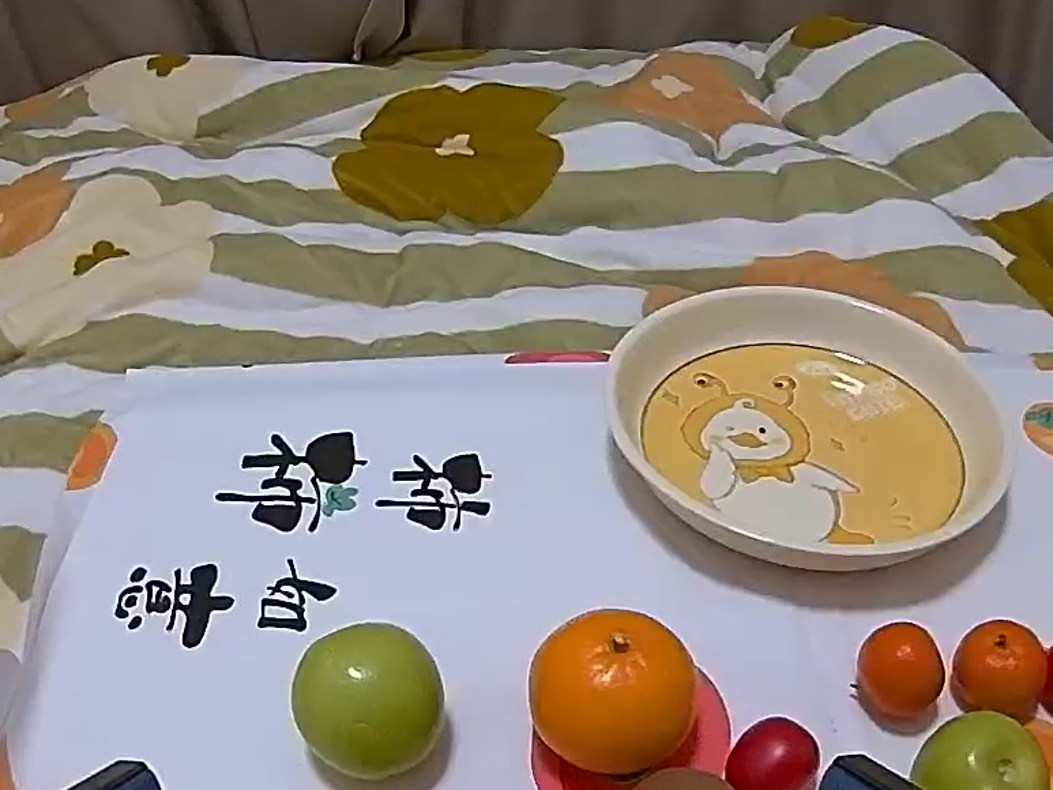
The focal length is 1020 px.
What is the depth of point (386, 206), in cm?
101.9
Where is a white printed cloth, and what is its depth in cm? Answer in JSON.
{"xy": [572, 548], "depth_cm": 44.0}
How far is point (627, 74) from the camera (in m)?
1.252
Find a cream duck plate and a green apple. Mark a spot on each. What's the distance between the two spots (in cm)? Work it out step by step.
Cream duck plate: pixel (807, 428), depth ≈ 48.0 cm
Green apple: pixel (368, 700), depth ≈ 34.0 cm
Difference across the image ≈ 22.5 cm
Depth difference = 48.0 - 34.0 = 14.0 cm
Distance = √(difference across the image² + depth difference²) = √(22.5² + 14.0²) = 26.5 cm
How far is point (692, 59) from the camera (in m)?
1.216
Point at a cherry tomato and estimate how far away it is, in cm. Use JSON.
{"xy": [770, 762], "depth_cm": 33.6}
